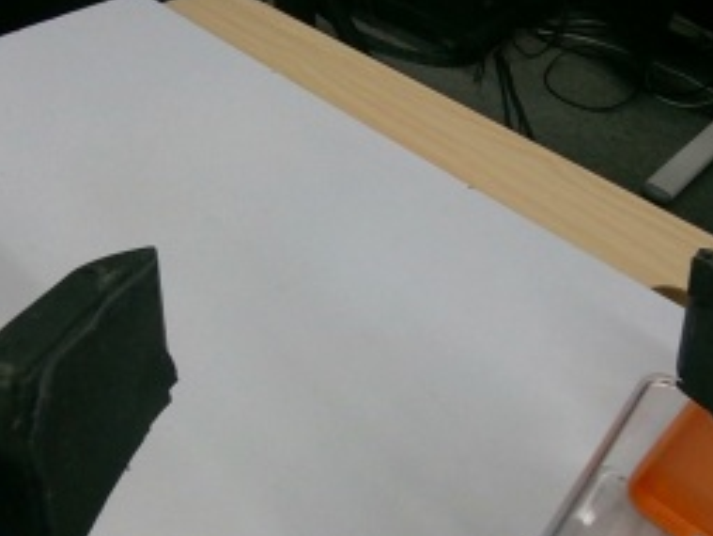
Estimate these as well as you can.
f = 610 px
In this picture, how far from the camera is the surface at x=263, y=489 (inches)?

10.8 in

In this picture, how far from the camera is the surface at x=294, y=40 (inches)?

22.3 in

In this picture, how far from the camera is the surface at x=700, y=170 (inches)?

53.7 in

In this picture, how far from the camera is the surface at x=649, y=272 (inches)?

15.1 in

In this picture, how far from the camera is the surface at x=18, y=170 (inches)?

16.1 in

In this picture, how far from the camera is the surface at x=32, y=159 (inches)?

16.4 in

